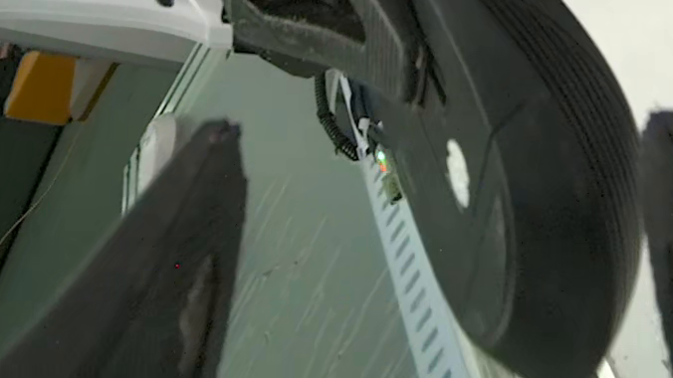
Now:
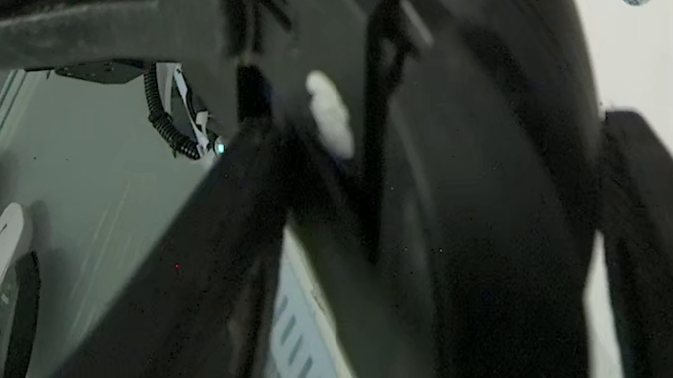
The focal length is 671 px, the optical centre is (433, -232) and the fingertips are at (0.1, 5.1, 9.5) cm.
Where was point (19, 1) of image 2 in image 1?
[277, 4]
